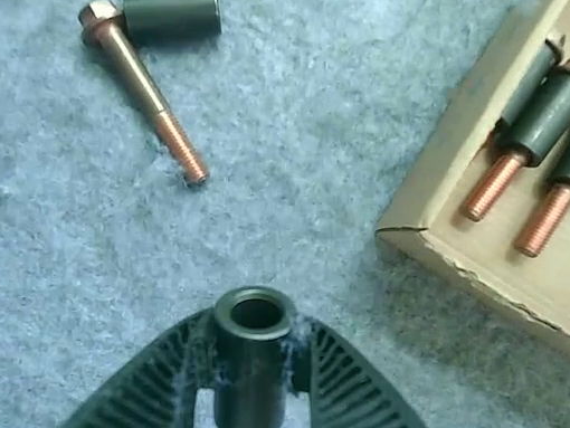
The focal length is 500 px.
Going straight from the dark sleeve near 249,377 to the cardboard box near 468,266 covers 0.083 m.
Given the dark sleeve near 249,377 and the cardboard box near 468,266, the farther one from the lens is the cardboard box.
The distance separating the surface at 514,352 and the surface at 16,354 is roughly 0.197 m.
The surface at 111,47 is at a depth of 0.189 m.
The range from the camera to the surface at 405,112 is 0.209 m.
The distance from the camera to the surface at 262,168 is 0.202 m.
From the lens, the surface at 514,352 is about 0.207 m away.
